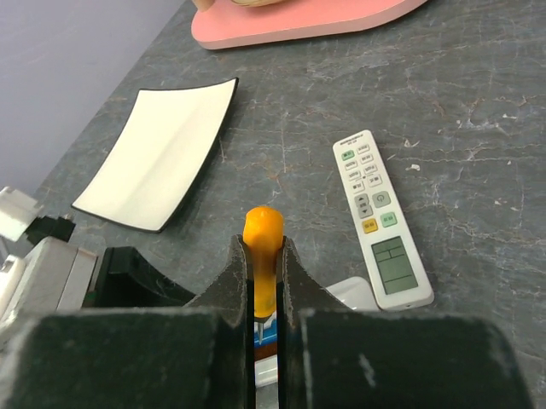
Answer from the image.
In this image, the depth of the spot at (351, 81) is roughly 35 centimetres.
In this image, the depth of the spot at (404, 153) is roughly 28 centimetres.
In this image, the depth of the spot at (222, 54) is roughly 51 centimetres.
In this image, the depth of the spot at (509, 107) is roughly 26 centimetres.
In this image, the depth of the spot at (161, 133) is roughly 46 centimetres.
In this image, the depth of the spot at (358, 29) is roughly 36 centimetres.
